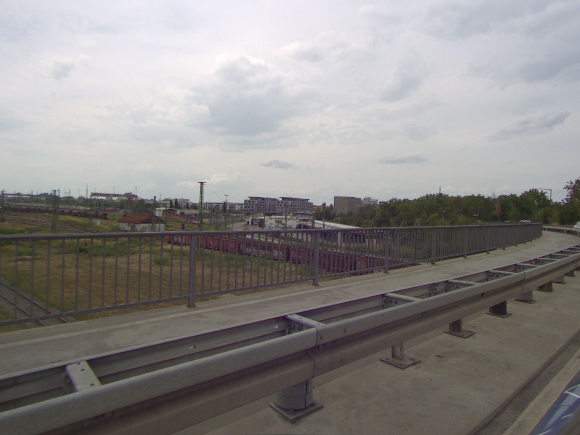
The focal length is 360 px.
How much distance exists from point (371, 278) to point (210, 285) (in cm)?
2114

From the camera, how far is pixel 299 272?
53790 mm

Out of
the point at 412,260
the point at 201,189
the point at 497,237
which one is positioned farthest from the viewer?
the point at 201,189

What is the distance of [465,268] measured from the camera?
29.4ft

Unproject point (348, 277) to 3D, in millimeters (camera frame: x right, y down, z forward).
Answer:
(8230, 8083, 50649)

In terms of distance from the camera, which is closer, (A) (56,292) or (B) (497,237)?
(B) (497,237)

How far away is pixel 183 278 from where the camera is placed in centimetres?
4792

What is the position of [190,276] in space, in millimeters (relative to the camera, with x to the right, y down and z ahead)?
(-13525, 7804, 49163)

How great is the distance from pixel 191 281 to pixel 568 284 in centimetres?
4336

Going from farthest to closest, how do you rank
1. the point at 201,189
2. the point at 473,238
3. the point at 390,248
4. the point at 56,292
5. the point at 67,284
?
the point at 201,189 > the point at 67,284 > the point at 56,292 > the point at 473,238 > the point at 390,248

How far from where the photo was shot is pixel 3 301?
35.7 m

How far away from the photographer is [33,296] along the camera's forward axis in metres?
37.8

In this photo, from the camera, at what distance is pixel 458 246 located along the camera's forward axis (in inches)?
425

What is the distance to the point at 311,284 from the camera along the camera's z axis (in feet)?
153

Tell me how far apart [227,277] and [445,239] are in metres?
42.7

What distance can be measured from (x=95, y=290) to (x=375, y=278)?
118 ft

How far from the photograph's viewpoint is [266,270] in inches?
2160

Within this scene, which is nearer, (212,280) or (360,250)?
(360,250)

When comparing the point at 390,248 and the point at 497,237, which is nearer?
the point at 390,248

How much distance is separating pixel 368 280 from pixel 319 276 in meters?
7.04

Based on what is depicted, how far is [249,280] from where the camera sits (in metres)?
48.6

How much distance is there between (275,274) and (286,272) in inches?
105

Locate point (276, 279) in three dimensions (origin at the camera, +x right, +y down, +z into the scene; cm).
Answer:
(-190, 821, 4987)
